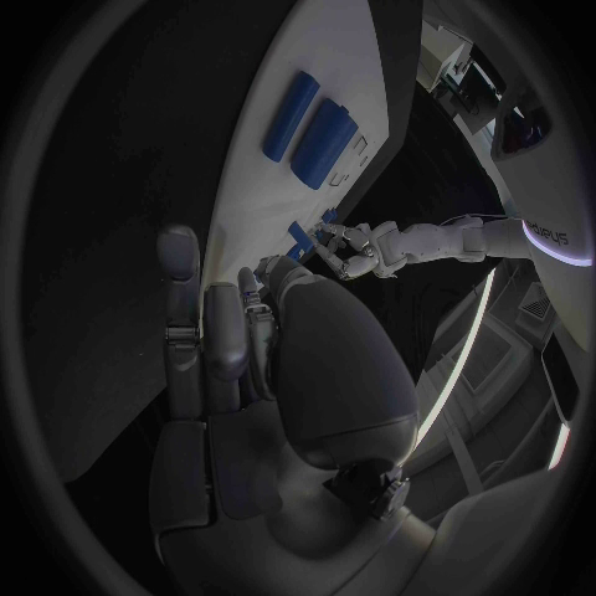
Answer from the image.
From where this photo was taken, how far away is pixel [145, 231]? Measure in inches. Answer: Around 2.6 in.
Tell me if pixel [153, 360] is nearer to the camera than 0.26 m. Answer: yes
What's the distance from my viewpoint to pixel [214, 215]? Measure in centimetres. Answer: Close to 10.4 cm.
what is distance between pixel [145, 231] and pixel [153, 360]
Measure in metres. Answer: Looks like 0.165 m.
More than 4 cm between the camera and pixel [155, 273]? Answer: yes
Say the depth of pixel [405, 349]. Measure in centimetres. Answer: It's about 122.8 cm away.
